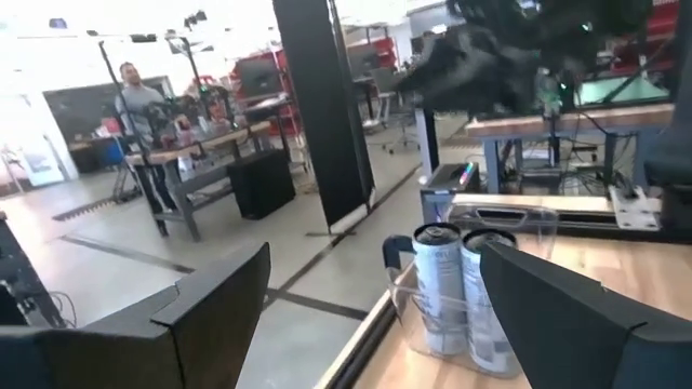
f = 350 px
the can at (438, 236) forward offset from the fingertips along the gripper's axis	0.26 meters
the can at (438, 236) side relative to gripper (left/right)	Right
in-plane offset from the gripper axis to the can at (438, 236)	Right 0.09 meters, down 0.12 meters
